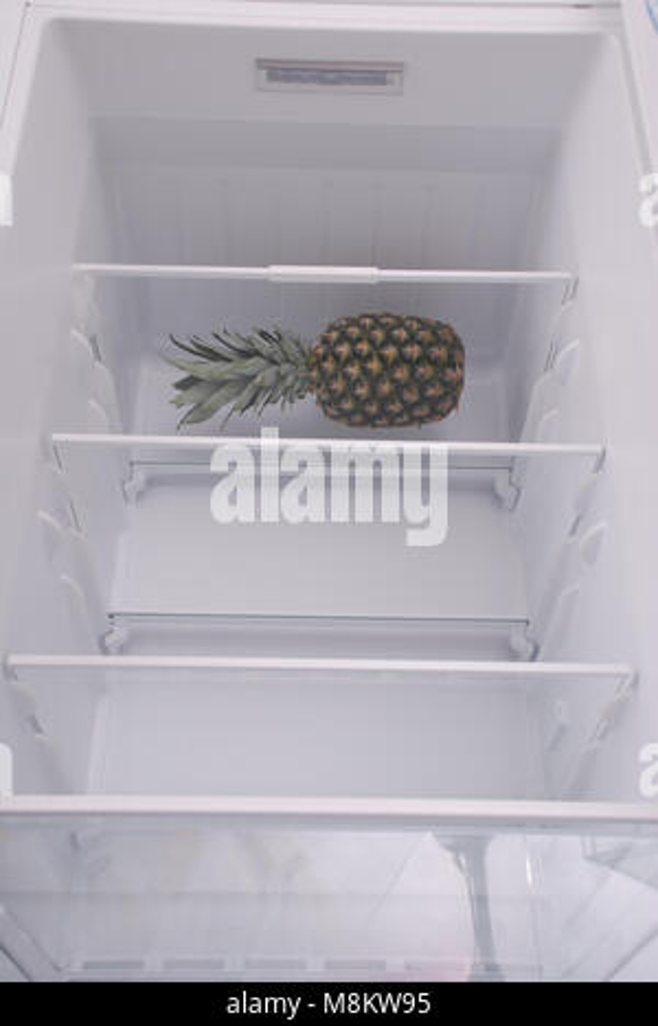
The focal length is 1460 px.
Operator: longest dimension the pineapple
1. 0.26 m
2. 0.16 m
Robot: 1
Operator: How long do you think the ventilation slot is?
1. 0.21 m
2. 0.12 m
Robot: 2
Operator: Could a parallel gripper set to 0.2 m close around the pineapple crown leaves?
1. Yes
2. No
Robot: 1
Operator: Could you work out the distance between the pineapple located at (x=330, y=371) and the ventilation slot located at (x=330, y=77)?
1. 0.83 m
2. 0.25 m
3. 0.46 m
4. 0.14 m
Robot: 2
Operator: the depth at the pineapple?
1. 1.31 m
2. 2.24 m
Robot: 1
